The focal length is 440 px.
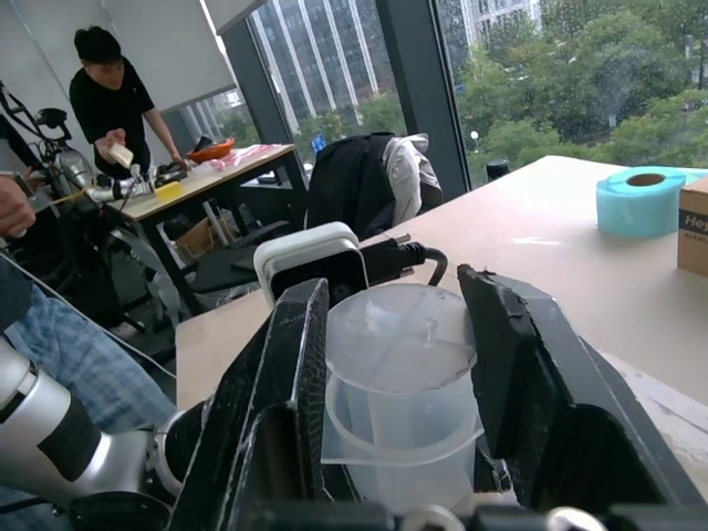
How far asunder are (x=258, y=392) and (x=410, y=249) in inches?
6.54

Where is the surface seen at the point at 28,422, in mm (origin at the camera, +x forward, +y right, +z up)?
(271, -200, -96)

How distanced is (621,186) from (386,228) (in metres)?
0.653

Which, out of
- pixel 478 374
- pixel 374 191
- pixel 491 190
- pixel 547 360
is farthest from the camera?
pixel 374 191

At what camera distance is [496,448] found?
3.20 inches

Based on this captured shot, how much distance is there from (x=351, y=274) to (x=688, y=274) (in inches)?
16.01

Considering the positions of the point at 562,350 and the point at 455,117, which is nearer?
the point at 562,350

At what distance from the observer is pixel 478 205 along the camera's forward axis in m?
0.754

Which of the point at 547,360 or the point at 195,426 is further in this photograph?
the point at 195,426

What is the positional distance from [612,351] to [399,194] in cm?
76.9

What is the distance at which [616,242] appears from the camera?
51.8 centimetres

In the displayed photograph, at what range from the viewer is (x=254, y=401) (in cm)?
6.1

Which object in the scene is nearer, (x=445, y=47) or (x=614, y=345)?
(x=614, y=345)

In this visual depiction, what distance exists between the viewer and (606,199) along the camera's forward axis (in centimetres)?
52.0

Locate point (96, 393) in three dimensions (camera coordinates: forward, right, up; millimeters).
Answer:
(752, -436, -217)

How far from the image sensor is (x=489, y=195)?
2.547ft

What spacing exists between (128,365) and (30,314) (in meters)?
0.183

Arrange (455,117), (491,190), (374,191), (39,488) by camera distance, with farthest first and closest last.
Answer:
1. (455,117)
2. (374,191)
3. (491,190)
4. (39,488)

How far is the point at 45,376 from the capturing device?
298mm

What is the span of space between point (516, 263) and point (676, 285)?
0.169 metres

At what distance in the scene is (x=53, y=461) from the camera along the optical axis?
0.284 metres

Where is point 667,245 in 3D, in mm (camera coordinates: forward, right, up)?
(480, 351, 25)

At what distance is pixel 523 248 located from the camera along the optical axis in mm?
576
